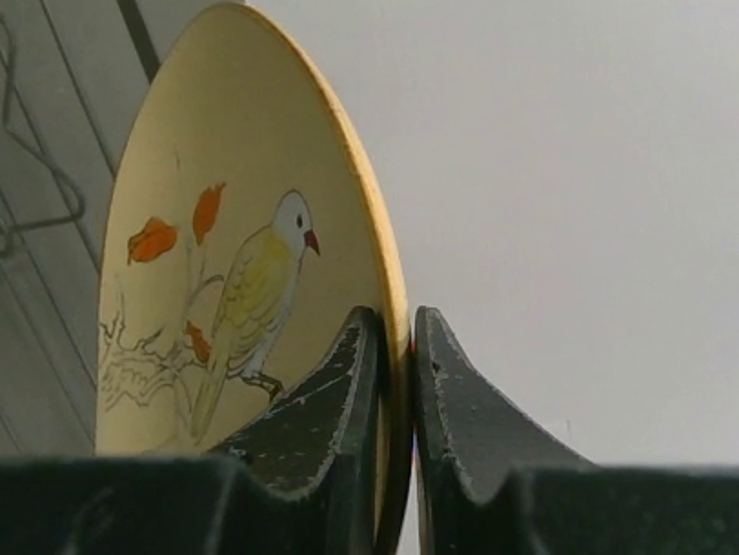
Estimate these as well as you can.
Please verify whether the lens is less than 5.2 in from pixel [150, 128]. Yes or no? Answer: No
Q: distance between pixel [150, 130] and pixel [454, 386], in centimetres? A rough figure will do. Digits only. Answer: 16
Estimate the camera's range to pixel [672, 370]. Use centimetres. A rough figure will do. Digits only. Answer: 44
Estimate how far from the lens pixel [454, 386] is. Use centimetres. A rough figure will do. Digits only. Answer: 10
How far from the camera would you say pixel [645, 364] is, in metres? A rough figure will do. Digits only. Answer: 0.45
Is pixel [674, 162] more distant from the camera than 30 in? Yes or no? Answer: No
